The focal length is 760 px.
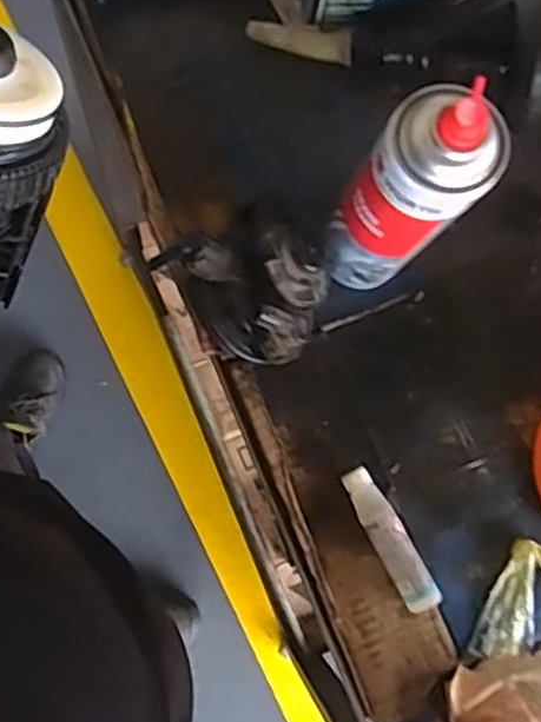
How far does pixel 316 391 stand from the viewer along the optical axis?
58.8 cm

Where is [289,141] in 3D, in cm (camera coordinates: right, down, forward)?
(1.4, -18.0, 62.6)

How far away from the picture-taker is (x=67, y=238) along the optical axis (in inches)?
51.60

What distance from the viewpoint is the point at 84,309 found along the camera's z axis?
1.360 m

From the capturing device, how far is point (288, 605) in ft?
4.183

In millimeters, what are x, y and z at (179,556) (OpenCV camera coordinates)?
(-165, 350, 1358)

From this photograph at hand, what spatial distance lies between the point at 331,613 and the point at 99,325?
0.950 metres

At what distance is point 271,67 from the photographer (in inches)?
25.07

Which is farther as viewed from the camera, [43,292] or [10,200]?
[43,292]

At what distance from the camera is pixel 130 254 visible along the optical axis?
4.500 feet

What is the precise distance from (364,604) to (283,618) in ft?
2.503

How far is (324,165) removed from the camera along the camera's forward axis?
2.015ft

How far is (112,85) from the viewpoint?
55.8 cm

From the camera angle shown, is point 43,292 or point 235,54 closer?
point 235,54

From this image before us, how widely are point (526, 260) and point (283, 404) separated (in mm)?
227

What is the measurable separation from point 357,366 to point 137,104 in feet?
0.917

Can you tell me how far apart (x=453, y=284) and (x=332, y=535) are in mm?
218

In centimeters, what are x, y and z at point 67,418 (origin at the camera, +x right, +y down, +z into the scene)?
(-37.3, 10.6, 136.5)

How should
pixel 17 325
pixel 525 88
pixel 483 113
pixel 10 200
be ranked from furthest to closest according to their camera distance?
pixel 17 325
pixel 525 88
pixel 483 113
pixel 10 200

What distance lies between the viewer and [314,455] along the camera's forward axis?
0.577 metres

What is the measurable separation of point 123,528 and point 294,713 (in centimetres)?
41.8

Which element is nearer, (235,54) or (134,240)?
(235,54)

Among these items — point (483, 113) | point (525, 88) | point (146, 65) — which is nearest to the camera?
point (483, 113)
